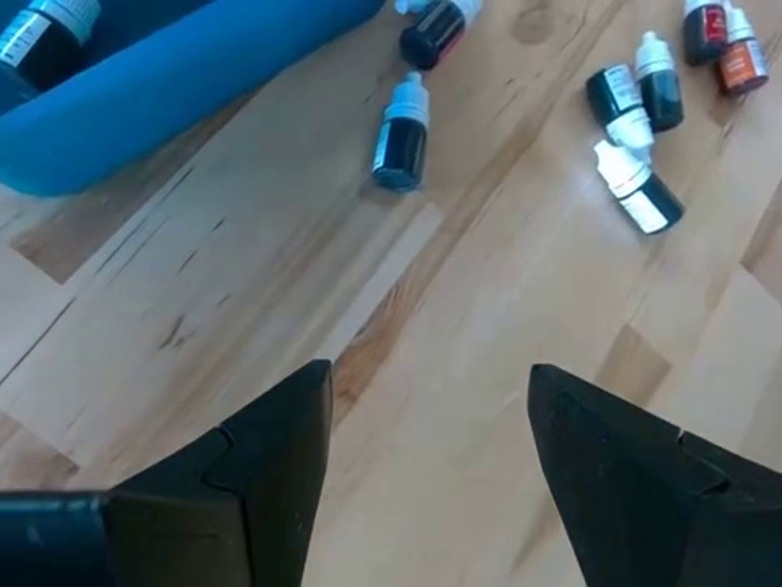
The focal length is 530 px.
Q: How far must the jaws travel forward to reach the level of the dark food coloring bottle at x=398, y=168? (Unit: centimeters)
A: 10.6 centimeters
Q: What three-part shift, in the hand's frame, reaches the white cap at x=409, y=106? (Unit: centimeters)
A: left: 0.4 centimeters / up: 5.5 centimeters / forward: 12.1 centimeters
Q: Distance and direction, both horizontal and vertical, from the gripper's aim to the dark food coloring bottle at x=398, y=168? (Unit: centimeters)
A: left: 0.9 centimeters / up: 3.3 centimeters
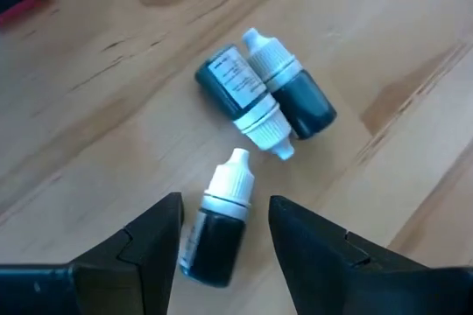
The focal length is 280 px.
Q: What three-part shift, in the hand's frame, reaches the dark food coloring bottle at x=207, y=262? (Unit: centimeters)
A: left: 0.9 centimeters / down: 0.9 centimeters / back: 1.9 centimeters
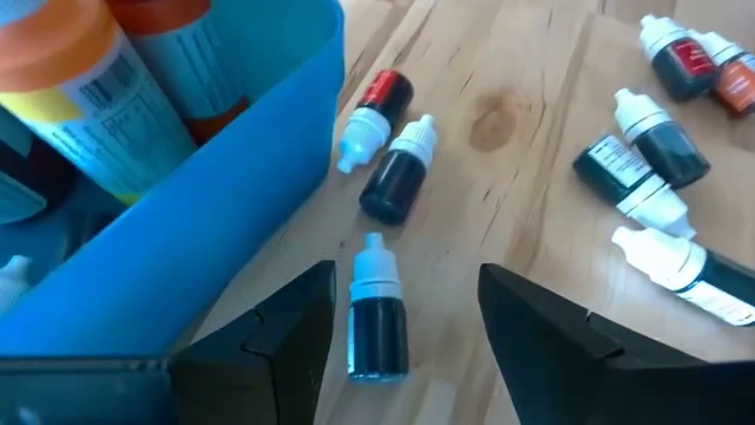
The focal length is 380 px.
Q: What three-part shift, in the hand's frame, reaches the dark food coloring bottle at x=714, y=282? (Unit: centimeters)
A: right: 10.0 centimeters / down: 0.8 centimeters / forward: 1.4 centimeters
